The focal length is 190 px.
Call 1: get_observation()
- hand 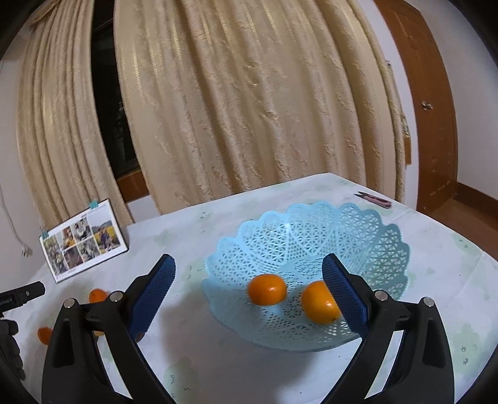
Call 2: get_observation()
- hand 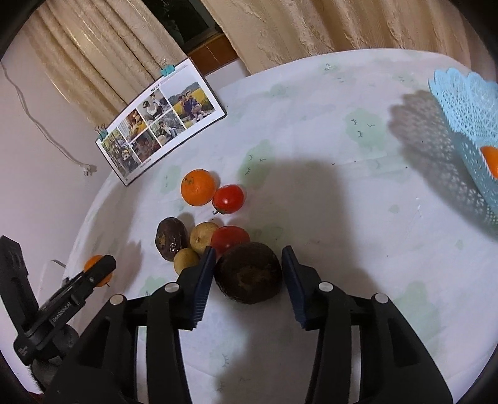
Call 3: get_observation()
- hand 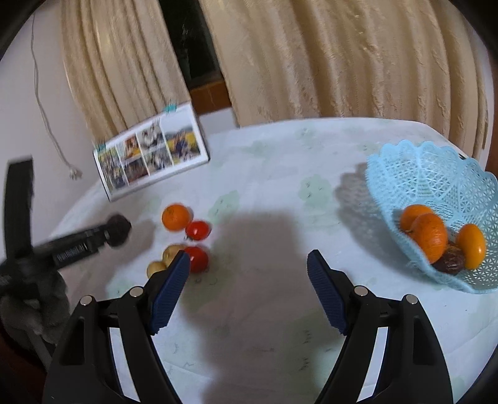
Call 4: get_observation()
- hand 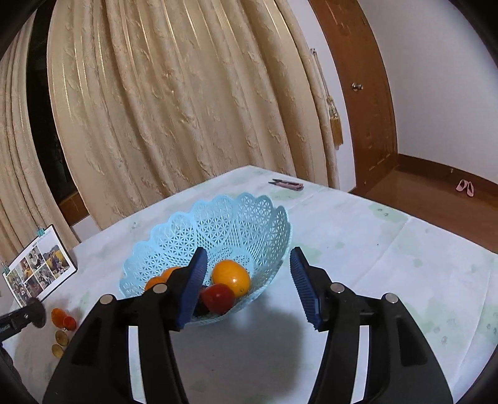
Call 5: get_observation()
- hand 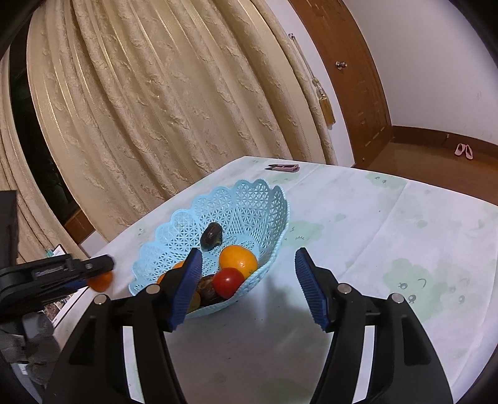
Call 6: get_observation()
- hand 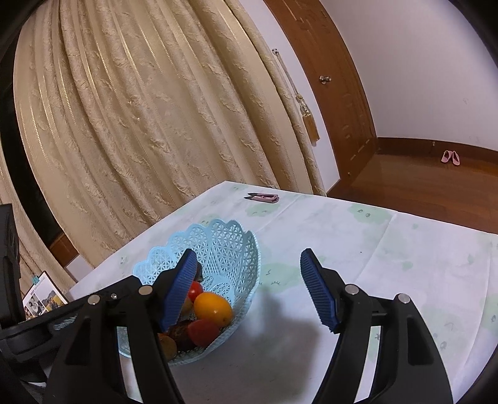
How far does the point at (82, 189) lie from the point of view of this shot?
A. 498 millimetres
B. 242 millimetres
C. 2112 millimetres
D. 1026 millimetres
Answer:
A
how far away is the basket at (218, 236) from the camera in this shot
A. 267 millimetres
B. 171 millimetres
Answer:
A
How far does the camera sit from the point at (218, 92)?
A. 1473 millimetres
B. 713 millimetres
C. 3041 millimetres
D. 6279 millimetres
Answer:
B
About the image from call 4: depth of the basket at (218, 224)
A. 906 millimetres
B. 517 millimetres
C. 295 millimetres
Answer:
C
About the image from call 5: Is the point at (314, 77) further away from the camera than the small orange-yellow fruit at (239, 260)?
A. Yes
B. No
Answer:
A
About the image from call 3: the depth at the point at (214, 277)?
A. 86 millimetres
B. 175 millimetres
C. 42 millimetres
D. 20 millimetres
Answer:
B
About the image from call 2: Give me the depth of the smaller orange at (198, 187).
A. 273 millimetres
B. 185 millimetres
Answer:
B
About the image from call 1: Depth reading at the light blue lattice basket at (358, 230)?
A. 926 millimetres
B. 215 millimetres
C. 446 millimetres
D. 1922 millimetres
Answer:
B
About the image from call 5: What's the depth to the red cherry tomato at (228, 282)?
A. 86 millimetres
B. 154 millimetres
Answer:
B
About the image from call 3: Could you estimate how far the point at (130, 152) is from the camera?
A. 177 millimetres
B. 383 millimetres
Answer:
B
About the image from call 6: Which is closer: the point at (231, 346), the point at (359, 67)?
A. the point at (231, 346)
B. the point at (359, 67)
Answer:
A
